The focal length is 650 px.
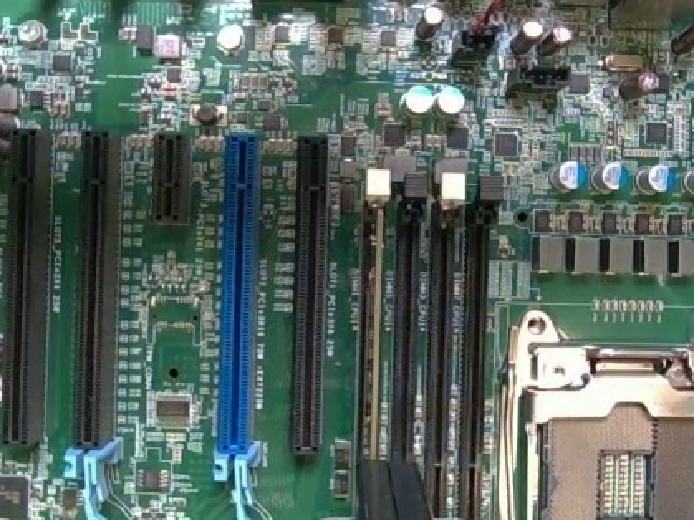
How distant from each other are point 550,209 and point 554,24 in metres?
0.057

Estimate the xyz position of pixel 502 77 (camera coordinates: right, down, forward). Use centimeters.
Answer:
(4.8, -5.6, 19.7)

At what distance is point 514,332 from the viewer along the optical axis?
0.197 metres

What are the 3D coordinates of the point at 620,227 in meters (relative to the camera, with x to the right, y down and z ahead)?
(0.084, -0.010, 0.199)

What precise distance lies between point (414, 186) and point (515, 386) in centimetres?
6.6

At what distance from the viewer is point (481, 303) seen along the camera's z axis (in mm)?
195

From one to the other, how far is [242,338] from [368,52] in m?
0.093

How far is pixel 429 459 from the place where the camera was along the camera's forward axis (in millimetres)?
197

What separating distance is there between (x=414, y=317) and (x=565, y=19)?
0.102 metres

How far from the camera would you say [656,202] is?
199 mm

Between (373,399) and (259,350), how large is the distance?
0.121 ft

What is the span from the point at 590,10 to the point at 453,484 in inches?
5.91

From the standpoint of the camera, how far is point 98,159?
0.614 ft

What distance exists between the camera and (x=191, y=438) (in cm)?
19.5

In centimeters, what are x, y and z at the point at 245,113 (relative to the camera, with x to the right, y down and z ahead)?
(-3.0, -4.4, 19.4)

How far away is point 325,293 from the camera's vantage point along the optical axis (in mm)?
195

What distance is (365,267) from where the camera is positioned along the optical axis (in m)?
0.196

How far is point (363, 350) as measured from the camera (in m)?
0.195
